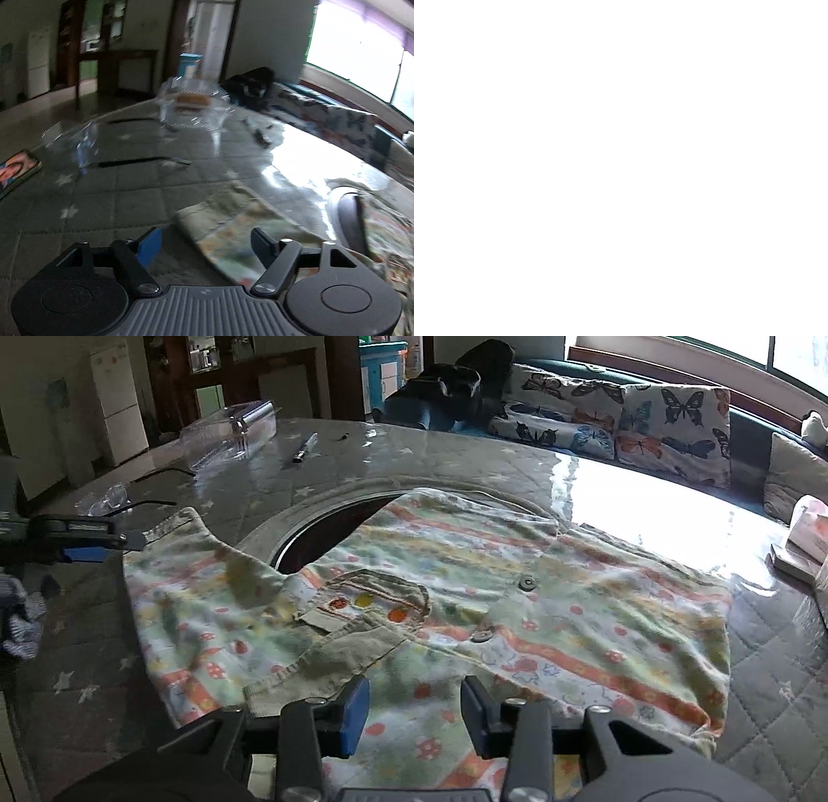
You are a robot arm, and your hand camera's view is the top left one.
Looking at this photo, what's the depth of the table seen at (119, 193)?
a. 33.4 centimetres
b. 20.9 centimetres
b.
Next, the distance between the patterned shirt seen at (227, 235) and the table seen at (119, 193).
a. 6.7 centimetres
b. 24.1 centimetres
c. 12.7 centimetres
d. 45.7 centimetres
c.
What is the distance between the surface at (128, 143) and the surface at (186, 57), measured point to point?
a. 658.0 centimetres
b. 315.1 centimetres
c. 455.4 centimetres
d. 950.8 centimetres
b.
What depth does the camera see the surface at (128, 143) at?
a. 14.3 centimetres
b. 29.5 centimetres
b.
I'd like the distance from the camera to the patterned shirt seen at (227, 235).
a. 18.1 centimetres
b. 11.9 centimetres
a.
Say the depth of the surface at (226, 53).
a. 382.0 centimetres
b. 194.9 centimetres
b.
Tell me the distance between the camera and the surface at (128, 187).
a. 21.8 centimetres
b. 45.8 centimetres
a.
